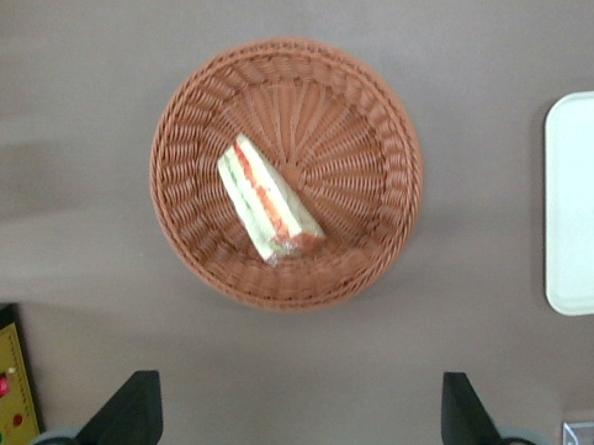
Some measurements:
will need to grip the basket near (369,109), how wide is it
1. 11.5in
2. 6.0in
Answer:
1
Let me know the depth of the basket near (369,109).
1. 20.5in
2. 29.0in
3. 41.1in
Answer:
1
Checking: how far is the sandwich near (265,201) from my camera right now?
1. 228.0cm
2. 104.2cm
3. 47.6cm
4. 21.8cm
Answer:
3
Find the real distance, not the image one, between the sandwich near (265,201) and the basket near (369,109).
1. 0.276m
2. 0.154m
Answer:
2
